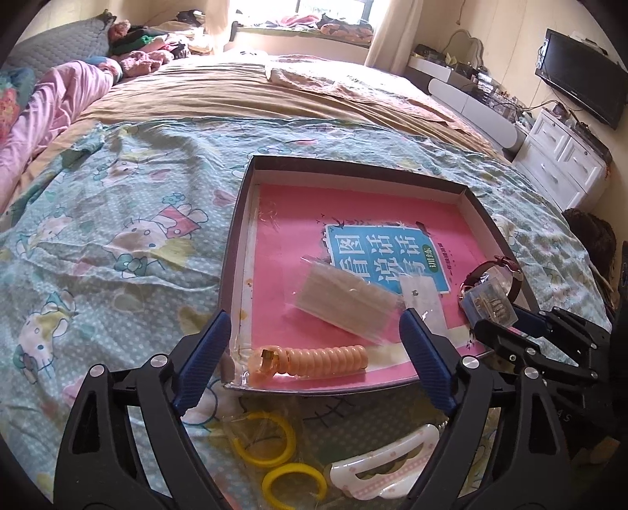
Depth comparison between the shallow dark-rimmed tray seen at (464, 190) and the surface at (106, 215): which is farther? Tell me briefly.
The farther one is the shallow dark-rimmed tray seen at (464, 190).
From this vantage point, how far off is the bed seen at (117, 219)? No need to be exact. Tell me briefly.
About 20 cm from the camera.
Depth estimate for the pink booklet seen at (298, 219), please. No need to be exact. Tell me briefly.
That's 24 cm.
